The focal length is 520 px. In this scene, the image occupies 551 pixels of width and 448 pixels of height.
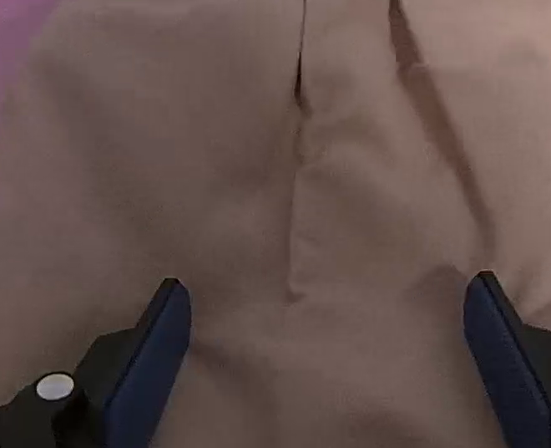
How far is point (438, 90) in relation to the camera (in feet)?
0.421

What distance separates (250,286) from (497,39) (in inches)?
3.93

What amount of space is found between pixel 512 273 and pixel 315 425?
0.054 metres

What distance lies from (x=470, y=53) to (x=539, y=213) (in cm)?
5.2

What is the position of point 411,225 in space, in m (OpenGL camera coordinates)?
(0.031, -0.001, -0.114)

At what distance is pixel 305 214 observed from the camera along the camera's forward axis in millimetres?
120

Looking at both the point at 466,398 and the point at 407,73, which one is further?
the point at 407,73

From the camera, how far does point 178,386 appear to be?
0.340 ft

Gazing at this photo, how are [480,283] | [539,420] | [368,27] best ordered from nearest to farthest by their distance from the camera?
[539,420] → [480,283] → [368,27]

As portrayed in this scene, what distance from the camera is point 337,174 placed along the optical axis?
122mm

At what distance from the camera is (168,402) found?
101 millimetres

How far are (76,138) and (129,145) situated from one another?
1.6 cm

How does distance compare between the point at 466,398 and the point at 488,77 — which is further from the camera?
the point at 488,77

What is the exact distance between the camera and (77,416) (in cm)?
7.4

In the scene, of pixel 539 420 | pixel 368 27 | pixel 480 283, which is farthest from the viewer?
pixel 368 27

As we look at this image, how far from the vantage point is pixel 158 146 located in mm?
130

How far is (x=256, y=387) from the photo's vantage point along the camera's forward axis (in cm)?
10.2

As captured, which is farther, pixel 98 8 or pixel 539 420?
pixel 98 8

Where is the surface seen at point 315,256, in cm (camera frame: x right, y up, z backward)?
(0.9, -0.7, -11.5)

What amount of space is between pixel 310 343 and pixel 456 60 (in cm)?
8.7

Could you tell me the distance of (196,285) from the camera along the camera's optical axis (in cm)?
11.6

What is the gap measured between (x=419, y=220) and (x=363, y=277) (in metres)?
0.019

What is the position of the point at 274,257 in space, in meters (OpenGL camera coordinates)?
(0.000, -0.008, -0.117)
